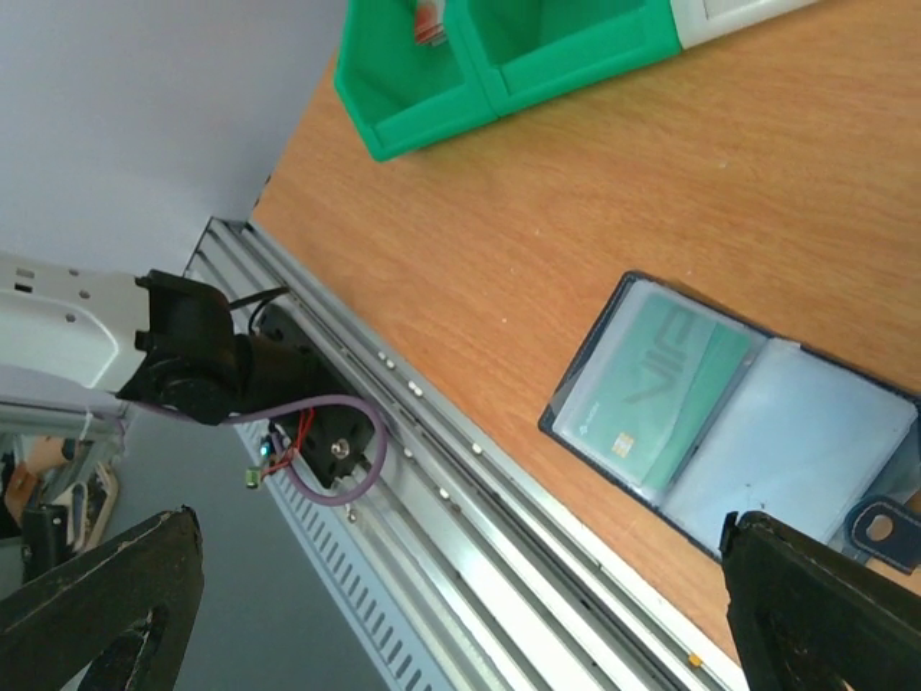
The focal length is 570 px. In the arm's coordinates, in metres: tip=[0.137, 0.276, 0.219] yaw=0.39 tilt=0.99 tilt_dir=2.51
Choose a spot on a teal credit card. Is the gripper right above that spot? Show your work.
Teal credit card: pixel (641, 418)
Going straight down, the gripper lands at: (755, 539)
Error right in the picture ~ -0.041 m
Error up in the picture ~ 0.058 m
Picture right, in the arm's axes = (cos(yaw), sin(yaw)) = (cos(0.39), sin(0.39)) = (0.925, 0.380)
Picture up, in the arm's axes = (-sin(yaw), cos(yaw)) = (-0.380, 0.925)
Move = error right * picture right + error up * picture up = -0.041 * (0.925, 0.380) + 0.058 * (-0.380, 0.925) = (-0.060, 0.038) m
New position = tip + move = (0.137, 0.276) + (-0.060, 0.038) = (0.077, 0.314) m
Length of the move = sqrt((-0.060)**2 + 0.038**2) = 0.071 m
Lined up (within 0.02 m)? 0.071 >= 0.02, so no
